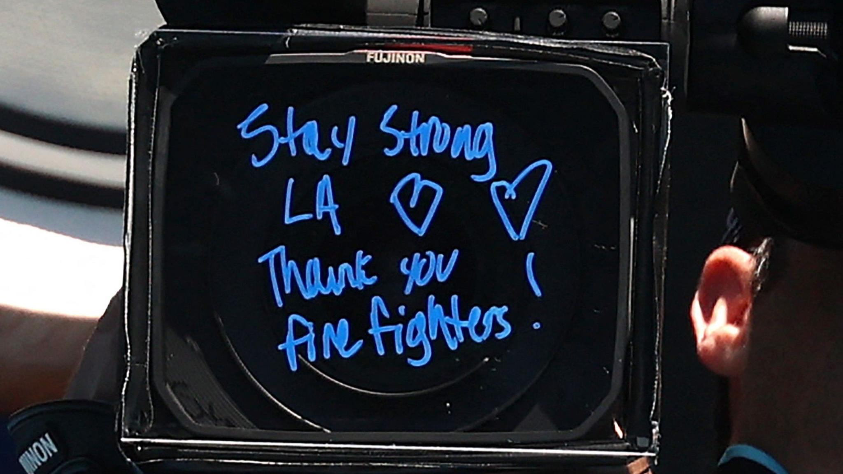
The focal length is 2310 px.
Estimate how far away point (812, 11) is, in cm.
109.1
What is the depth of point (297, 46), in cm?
111.1
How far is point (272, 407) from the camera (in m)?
1.13
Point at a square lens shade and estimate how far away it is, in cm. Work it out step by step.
Pixel: (392, 244)
Edges: (163, 233), (628, 257)
Apparent size = sqrt((628 - 163)**2 + (257 - 233)**2) = 466 px
True size ~ 22.5 cm
Distance from the camera = focal length * true size / apparent size = 2310 * 22.5 / 466 = 111.5 cm
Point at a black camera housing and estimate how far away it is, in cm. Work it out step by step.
Pixel: (212, 194)
Edges: (127, 261), (662, 245)
Apparent size = sqrt((662 - 127)**2 + (261 - 245)**2) = 535 px
True size ~ 26.0 cm
Distance from the camera = focal length * true size / apparent size = 2310 * 26.0 / 535 = 112.3 cm
